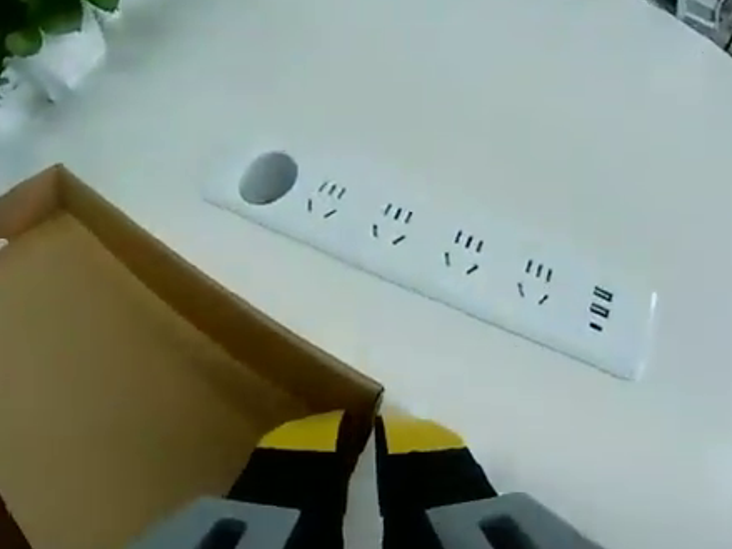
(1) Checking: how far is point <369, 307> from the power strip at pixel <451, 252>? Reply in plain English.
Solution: Straight-line distance, point <369, 307> to the power strip at pixel <451, 252>: 5.2 cm.
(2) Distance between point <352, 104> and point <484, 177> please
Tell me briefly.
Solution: The straight-line distance between point <352, 104> and point <484, 177> is 10.7 cm.
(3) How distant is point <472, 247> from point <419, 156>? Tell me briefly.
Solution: As the crow flies, point <419, 156> to point <472, 247> is 6.8 cm.
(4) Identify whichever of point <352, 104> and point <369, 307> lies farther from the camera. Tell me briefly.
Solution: For point <352, 104> versus point <369, 307>, the deeper object is point <352, 104>.
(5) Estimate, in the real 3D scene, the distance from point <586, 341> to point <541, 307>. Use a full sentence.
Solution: Point <541, 307> lies at a distance from point <586, 341> of about 3.2 cm.
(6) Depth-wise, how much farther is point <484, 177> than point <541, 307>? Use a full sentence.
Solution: From the camera, point <484, 177> is more distant than point <541, 307> by 3.0 cm.
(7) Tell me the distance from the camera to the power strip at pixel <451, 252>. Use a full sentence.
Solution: The distance between the lens and the power strip at pixel <451, 252> is 18.2 cm.
